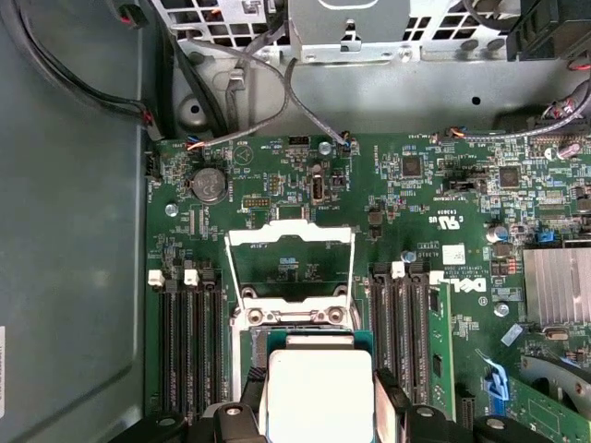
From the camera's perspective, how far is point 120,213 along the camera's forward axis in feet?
0.65

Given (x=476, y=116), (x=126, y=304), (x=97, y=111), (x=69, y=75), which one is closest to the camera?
(x=69, y=75)

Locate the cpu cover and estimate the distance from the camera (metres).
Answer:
(291,227), 0.167 metres

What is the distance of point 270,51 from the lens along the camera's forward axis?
9.44 inches

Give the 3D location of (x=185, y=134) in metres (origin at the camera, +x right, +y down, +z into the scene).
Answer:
(-0.074, -0.062, 0.244)

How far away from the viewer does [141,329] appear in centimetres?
21.7

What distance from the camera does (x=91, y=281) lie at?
0.17 m

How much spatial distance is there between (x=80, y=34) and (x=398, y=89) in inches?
7.18

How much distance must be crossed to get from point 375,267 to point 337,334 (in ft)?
0.21

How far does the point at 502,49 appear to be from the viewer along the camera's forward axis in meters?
0.24

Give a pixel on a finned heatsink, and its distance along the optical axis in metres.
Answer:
(559,281), 0.202 metres

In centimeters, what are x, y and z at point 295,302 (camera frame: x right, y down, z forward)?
(-0.1, 4.4, 20.9)

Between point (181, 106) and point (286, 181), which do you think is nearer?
point (286, 181)

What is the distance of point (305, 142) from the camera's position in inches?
8.66

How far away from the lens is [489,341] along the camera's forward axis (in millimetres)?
212

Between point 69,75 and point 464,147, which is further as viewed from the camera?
point 464,147

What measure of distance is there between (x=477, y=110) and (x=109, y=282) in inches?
9.63

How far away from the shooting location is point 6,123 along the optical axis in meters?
0.12

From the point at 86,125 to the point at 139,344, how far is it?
125mm
